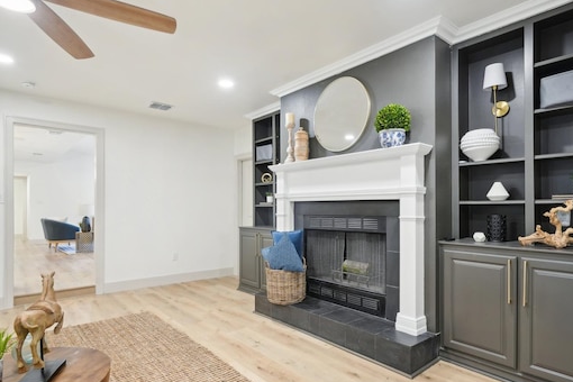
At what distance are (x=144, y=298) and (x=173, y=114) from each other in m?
2.67

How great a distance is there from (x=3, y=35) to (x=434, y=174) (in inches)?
142

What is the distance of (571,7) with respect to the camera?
2263 millimetres

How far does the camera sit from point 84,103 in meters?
4.82

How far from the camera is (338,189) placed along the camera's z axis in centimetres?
323

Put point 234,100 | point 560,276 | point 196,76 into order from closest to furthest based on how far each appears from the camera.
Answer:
point 560,276, point 196,76, point 234,100

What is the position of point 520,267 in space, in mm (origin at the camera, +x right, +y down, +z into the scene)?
(1534, 505, 2192)

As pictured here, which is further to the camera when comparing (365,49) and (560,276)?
(365,49)

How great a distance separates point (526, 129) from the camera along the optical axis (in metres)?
2.42

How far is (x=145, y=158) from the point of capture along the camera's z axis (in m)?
5.31

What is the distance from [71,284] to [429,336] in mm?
5097

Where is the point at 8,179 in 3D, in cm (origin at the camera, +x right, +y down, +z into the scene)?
(-331, -13, 421)

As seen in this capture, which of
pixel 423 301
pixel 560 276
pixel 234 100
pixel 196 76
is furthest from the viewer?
pixel 234 100

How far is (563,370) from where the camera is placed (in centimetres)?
198

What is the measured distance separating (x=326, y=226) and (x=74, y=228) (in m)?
8.62

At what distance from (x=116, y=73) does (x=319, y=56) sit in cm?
214

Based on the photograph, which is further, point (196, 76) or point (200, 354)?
point (196, 76)

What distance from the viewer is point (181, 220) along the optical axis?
18.5 feet

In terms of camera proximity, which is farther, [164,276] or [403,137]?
[164,276]

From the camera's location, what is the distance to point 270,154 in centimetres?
498

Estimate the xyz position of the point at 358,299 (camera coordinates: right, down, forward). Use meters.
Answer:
(0.67, 0.99, 3.10)

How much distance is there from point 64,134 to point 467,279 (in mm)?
7360

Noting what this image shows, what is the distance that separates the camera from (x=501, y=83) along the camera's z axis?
8.39ft
